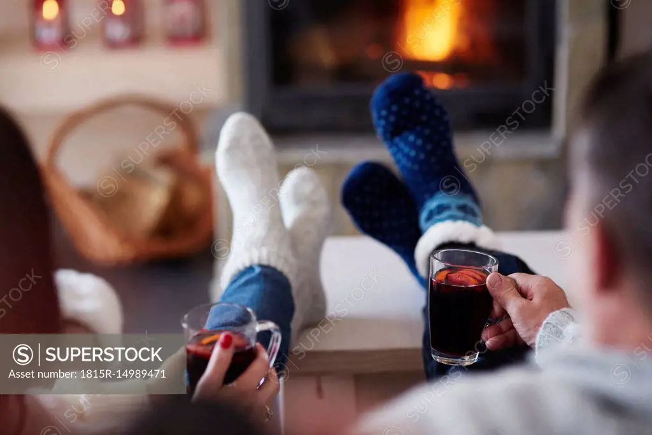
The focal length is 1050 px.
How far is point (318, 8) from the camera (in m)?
2.074
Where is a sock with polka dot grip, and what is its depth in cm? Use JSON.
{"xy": [428, 165], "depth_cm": 143.6}
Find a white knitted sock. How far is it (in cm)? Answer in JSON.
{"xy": [253, 199], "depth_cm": 136.4}
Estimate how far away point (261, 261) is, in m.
1.247
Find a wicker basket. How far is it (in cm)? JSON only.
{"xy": [99, 224], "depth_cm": 221.9}
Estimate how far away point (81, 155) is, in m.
2.699
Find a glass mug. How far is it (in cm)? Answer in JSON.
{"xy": [459, 304], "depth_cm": 112.6}
